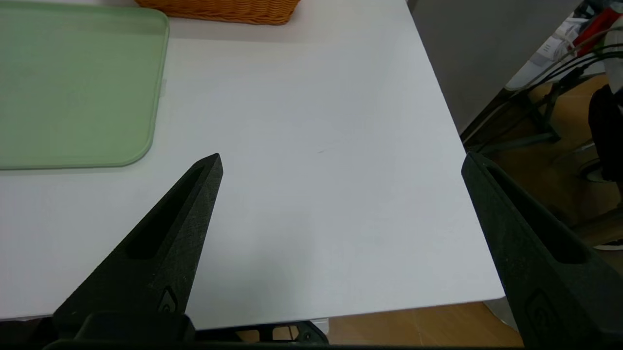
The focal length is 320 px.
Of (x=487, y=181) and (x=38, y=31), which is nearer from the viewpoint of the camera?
(x=487, y=181)

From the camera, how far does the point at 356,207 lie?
0.366m

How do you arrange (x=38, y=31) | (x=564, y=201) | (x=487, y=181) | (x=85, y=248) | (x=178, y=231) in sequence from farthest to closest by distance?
(x=564, y=201), (x=38, y=31), (x=85, y=248), (x=487, y=181), (x=178, y=231)

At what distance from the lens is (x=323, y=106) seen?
1.418 ft

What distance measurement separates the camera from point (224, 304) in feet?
0.979

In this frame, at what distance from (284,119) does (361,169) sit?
0.391 feet

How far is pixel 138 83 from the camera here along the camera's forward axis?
1.324 ft

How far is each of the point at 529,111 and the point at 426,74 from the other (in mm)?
1412

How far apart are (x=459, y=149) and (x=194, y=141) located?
0.346m

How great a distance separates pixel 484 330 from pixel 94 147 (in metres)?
1.244

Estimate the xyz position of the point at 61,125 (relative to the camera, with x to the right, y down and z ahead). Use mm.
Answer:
(-291, -60, 360)

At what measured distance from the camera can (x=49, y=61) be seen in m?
0.400

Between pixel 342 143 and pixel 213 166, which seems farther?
pixel 342 143

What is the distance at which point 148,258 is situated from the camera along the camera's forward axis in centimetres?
7.8

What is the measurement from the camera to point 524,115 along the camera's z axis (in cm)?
158.9

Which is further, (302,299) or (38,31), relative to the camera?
(38,31)

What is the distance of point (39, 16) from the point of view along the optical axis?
0.432 m

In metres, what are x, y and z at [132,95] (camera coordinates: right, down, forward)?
(-0.228, -0.103, 0.394)

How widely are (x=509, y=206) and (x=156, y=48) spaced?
1.580ft

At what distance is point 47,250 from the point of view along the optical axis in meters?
0.298

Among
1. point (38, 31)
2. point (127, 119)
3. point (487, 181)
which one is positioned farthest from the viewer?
point (38, 31)

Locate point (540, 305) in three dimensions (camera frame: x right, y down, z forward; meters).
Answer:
(0.054, 0.031, 0.075)

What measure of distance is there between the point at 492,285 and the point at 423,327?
0.829 metres
